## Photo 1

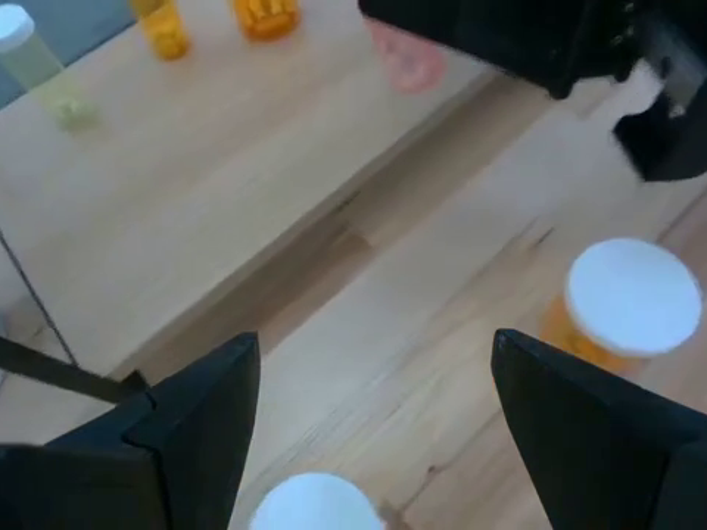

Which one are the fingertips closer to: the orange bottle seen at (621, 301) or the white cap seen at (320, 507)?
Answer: The answer is the white cap.
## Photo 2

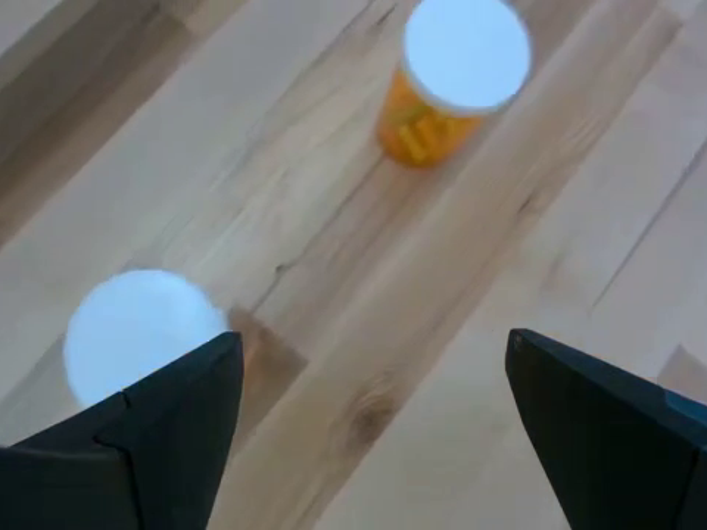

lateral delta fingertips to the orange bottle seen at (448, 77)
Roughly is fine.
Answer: Approximately 3 cm to the right.
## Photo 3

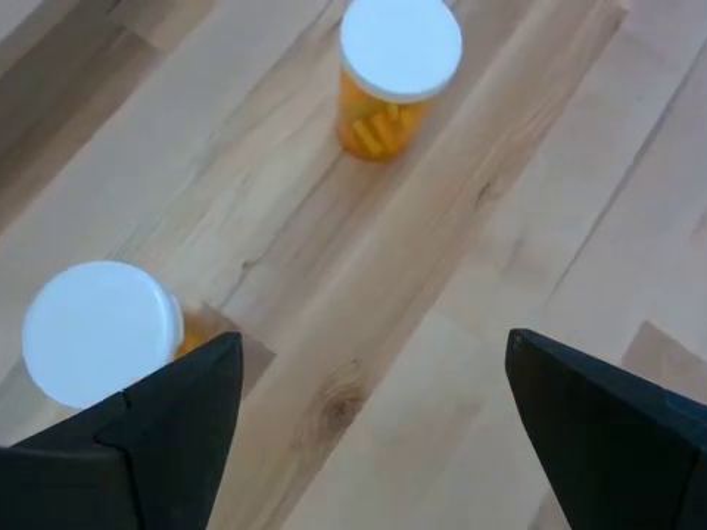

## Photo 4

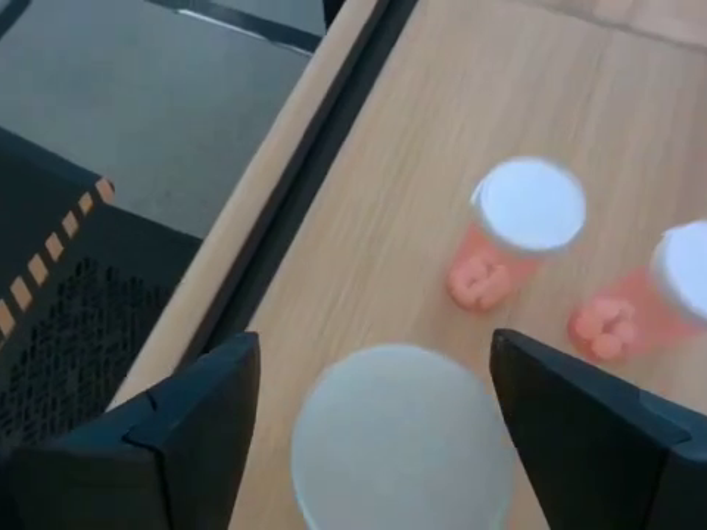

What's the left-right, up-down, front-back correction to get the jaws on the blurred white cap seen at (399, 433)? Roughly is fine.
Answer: It needs 0 cm to the right, 1 cm down and 2 cm back.
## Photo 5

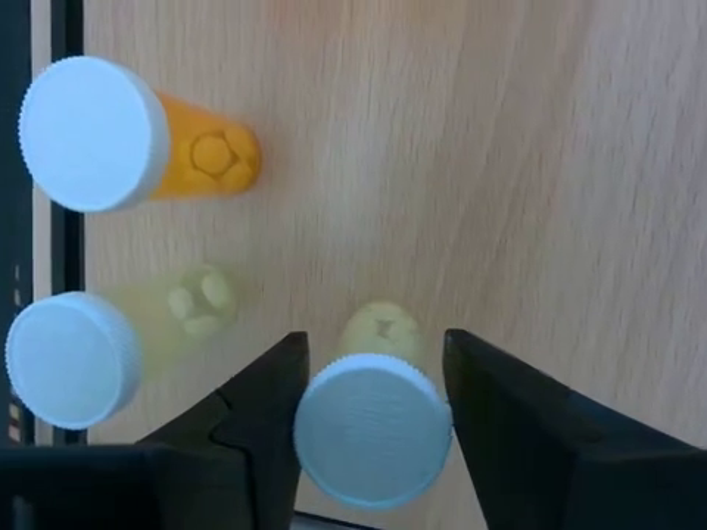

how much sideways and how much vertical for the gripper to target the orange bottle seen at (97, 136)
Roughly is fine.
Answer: It needs 5 cm to the left and 5 cm up.
